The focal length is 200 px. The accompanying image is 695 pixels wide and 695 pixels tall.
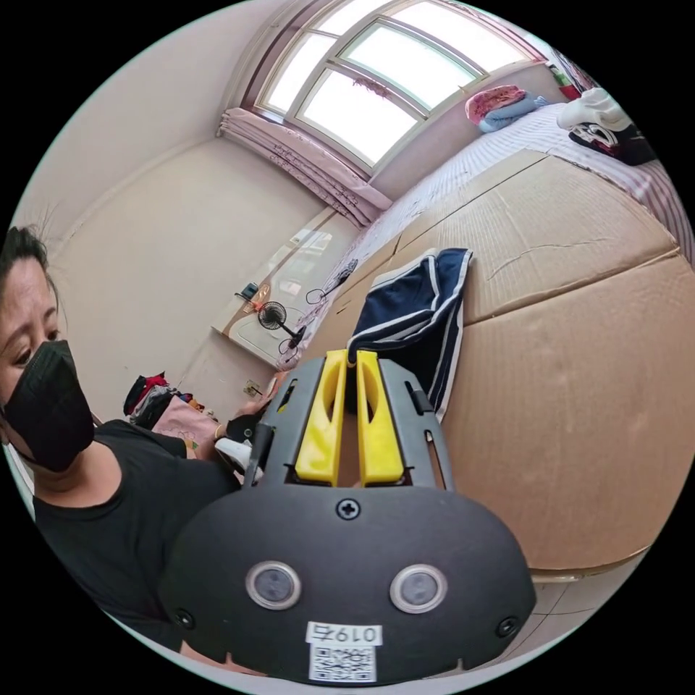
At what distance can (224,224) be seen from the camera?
2.142 metres

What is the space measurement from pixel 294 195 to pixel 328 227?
878mm

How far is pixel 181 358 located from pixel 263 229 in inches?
79.85

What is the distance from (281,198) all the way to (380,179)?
1.629 m

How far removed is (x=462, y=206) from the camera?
2.101ft

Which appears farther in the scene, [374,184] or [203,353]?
[374,184]

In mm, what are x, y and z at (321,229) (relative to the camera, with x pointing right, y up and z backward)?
(-413, 1923, -2853)

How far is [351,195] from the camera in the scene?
2.813 metres

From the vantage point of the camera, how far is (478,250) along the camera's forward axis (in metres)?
0.415

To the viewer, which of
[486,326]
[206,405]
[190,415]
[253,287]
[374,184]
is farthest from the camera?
[374,184]

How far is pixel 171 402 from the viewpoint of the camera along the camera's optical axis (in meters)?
1.238

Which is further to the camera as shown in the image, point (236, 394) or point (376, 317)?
point (236, 394)

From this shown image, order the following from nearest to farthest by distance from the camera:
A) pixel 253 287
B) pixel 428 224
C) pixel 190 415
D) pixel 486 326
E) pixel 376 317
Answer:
pixel 486 326 < pixel 376 317 < pixel 428 224 < pixel 190 415 < pixel 253 287

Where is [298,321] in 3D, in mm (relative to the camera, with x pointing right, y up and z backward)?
(-543, 333, -2179)

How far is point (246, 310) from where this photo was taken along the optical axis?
2.022m

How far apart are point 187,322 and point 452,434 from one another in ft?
8.183

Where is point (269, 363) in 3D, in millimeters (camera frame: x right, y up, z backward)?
(-807, -120, -1998)

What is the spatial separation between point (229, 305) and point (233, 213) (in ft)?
4.924

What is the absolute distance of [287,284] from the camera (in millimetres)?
2318

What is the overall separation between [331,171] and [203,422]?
3.767 m

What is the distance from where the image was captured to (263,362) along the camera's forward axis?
83.73 inches

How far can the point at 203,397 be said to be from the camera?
1757 mm

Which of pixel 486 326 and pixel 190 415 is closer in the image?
pixel 486 326
